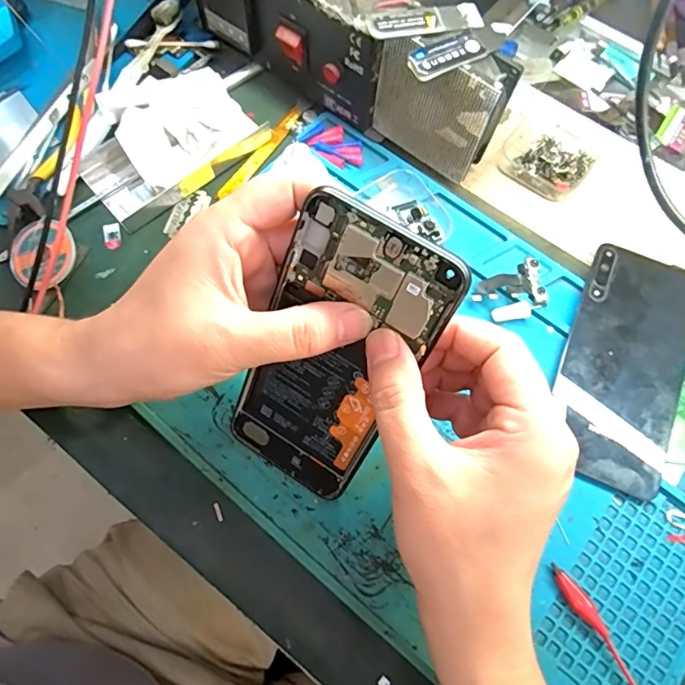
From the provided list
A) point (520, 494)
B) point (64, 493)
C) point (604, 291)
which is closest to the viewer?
point (520, 494)

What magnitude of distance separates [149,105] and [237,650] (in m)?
0.47

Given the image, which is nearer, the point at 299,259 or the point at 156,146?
the point at 299,259

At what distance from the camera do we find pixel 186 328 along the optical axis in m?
0.19

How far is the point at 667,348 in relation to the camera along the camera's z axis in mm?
301

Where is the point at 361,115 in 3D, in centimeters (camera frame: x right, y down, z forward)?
(1.4, -16.4, 34.7)

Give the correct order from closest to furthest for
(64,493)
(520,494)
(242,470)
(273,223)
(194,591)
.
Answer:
(520,494), (273,223), (242,470), (194,591), (64,493)

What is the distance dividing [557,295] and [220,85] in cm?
29.1

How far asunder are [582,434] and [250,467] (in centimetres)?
19.6

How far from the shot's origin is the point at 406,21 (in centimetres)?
27.7

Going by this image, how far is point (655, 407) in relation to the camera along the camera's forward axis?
0.29 m

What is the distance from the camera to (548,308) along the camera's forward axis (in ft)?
1.03

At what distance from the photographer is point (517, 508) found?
0.17 meters

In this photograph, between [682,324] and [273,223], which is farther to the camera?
[682,324]

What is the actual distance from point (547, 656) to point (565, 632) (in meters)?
0.02

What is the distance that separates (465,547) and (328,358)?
3.89 inches

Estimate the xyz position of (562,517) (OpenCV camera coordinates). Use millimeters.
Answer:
(127, 100, 276)

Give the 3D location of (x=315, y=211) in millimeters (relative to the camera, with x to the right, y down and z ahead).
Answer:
(-11, -54, 199)

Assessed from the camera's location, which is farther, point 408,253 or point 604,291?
point 604,291

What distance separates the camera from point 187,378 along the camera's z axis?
0.20 meters

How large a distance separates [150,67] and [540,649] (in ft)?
1.53

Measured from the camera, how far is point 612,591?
0.858 feet

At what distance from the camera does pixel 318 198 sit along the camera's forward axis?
19.5cm
